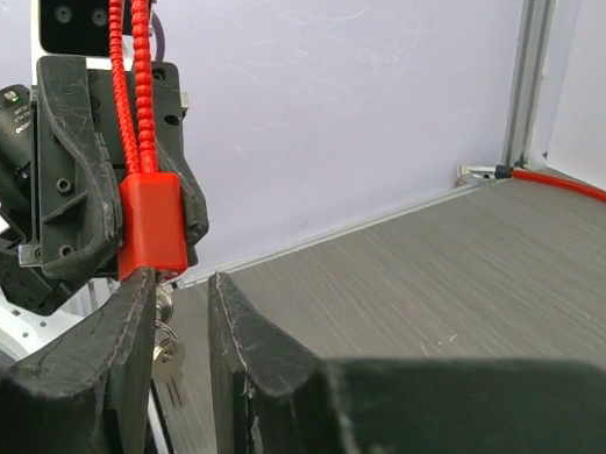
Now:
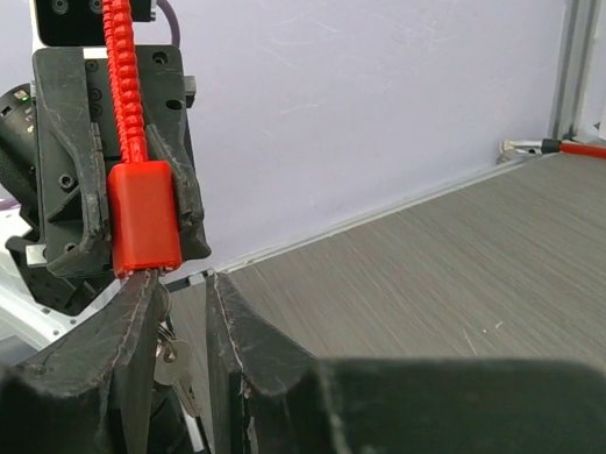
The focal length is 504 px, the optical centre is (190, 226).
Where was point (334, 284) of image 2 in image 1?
[299, 297]
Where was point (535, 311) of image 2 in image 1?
[487, 325]
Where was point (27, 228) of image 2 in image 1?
[4, 227]
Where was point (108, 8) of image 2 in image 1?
moved
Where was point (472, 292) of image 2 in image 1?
[429, 307]
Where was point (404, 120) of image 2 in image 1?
[369, 142]
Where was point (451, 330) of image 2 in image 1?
[409, 342]
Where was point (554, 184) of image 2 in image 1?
[506, 208]
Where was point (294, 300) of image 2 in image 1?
[261, 312]
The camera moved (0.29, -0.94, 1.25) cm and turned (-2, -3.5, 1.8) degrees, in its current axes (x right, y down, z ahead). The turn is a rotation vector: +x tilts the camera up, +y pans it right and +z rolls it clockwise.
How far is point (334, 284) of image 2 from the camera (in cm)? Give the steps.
Match in image 1: (299, 297)
Lens distortion: small
With the camera's turn undone = (299, 297) rotated by (2, 3.5, -1.8) degrees = (333, 276)
Shift in y = 276 − 284 = -8 px, too small to triangulate
Depth by eye ≈ 65.1 cm
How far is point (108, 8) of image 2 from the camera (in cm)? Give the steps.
Match in image 1: it moved, so can't triangulate
Depth by eye ≈ 15.0 cm
